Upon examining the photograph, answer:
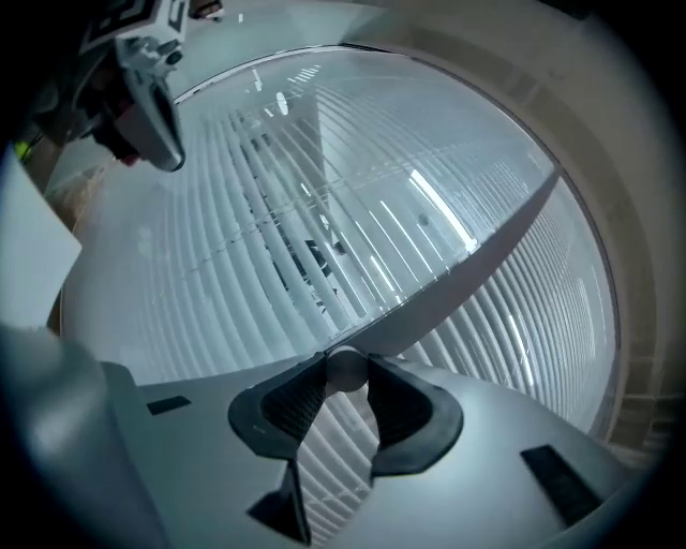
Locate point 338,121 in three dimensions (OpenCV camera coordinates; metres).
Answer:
(-0.010, -0.265, 0.223)

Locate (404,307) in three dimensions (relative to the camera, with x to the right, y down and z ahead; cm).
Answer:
(5.0, 2.9, 12.8)

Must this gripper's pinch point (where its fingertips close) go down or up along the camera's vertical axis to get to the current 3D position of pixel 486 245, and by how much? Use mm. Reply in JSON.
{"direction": "up", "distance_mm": 84}

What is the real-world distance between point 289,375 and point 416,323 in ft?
0.334

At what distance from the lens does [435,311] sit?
127 millimetres

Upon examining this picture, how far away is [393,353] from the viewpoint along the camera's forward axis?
0.117 m

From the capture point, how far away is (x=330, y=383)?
10.5cm

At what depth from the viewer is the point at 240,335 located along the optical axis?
0.131 metres

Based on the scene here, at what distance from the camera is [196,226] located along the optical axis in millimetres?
166

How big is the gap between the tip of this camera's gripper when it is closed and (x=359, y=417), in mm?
70

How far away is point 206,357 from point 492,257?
12.56 inches

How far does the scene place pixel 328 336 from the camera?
131mm

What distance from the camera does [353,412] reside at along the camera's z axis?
10.9 cm

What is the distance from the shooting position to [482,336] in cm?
12.3

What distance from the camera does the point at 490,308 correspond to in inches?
5.12

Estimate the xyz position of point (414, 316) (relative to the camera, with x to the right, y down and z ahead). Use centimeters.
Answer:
(5.8, 3.7, 12.6)

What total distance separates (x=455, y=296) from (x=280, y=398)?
15.2 cm

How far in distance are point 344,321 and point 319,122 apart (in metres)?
0.322

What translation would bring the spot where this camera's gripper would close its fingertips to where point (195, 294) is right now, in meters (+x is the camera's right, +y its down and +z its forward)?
(-0.159, -0.029, 0.036)

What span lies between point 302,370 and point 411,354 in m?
0.087

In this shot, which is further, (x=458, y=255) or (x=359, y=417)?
(x=458, y=255)

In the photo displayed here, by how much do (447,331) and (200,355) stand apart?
0.789 ft

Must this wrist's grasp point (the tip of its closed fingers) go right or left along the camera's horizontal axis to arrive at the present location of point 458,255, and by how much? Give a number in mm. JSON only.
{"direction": "right", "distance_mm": 129}
